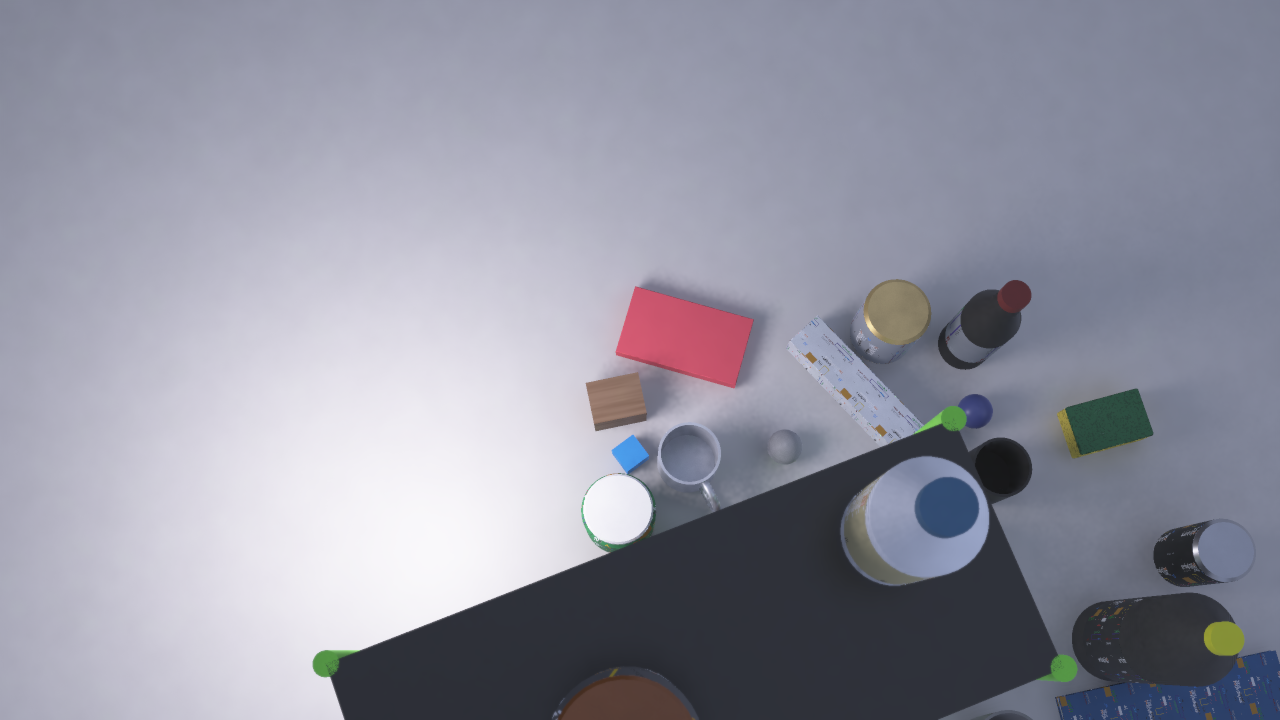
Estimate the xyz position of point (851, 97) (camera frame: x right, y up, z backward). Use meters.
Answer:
(0.257, 0.319, -1.668)

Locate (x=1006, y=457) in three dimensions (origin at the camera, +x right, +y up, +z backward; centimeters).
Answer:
(41.5, -11.0, -155.7)

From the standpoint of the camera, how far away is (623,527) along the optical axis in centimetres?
144.4

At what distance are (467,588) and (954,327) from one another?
616 mm

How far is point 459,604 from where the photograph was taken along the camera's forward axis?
1543 mm

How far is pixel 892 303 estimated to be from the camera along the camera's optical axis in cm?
150.1

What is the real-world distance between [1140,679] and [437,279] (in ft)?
2.902

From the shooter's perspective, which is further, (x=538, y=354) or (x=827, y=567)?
(x=538, y=354)

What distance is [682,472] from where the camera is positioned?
5.149ft

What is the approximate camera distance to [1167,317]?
161.1 cm

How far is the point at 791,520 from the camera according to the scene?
0.848 m

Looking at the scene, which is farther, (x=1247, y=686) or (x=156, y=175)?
(x=156, y=175)

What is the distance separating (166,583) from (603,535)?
0.510 metres

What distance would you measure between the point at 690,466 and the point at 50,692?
754 mm

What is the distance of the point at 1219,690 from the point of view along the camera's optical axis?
4.955 feet

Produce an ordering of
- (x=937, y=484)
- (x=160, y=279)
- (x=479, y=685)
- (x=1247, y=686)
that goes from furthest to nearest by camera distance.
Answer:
(x=160, y=279)
(x=1247, y=686)
(x=479, y=685)
(x=937, y=484)

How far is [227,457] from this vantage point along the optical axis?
1577 mm
